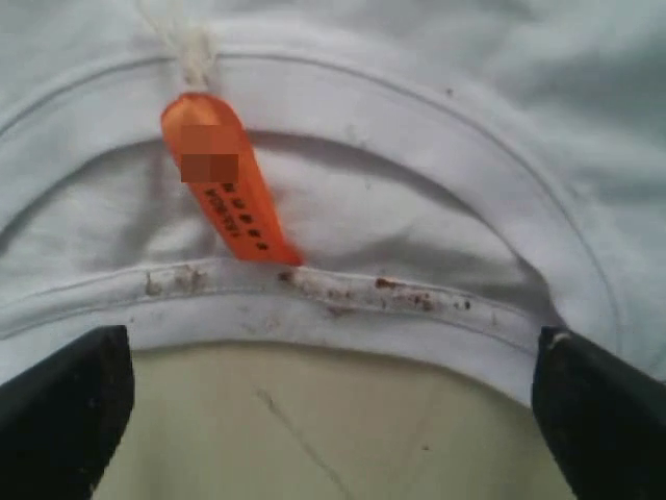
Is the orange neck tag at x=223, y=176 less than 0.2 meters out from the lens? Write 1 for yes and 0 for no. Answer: 1
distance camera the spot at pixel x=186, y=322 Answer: 0.155 meters
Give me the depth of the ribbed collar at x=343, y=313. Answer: 0.154 meters
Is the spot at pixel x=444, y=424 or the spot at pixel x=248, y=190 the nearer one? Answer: the spot at pixel x=248, y=190
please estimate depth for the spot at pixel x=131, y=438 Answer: 0.162 meters
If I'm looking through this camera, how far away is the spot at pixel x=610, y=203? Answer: 0.144 meters
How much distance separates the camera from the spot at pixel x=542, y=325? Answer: 0.155 meters
